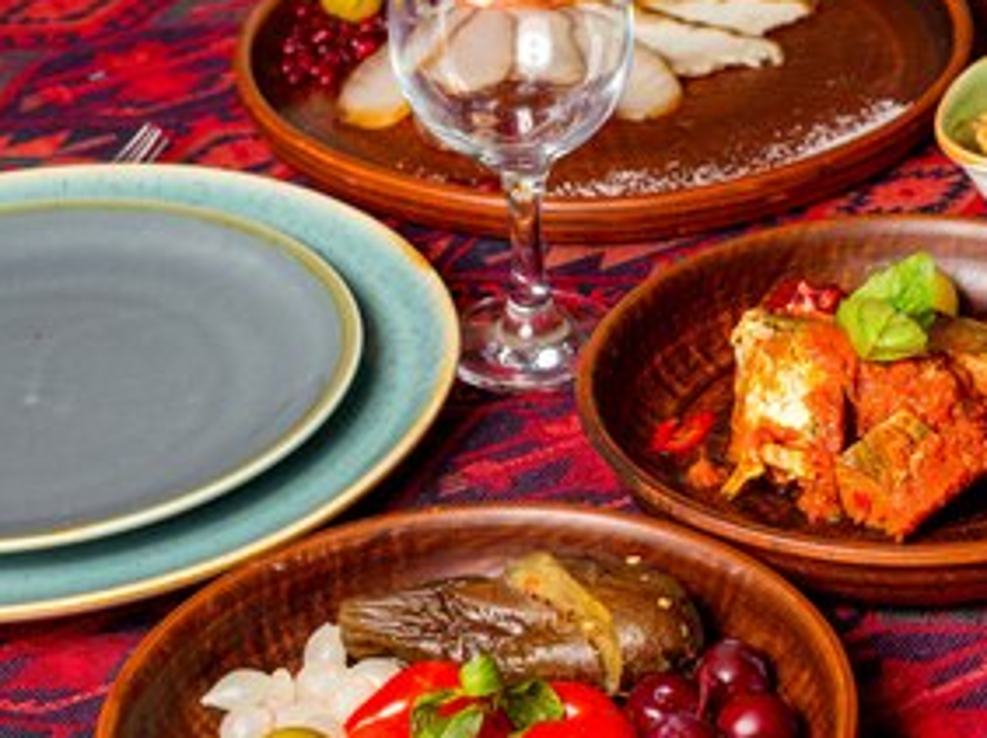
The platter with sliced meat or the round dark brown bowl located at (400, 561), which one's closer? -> the round dark brown bowl
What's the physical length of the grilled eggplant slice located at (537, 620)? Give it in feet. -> about 0.4 ft
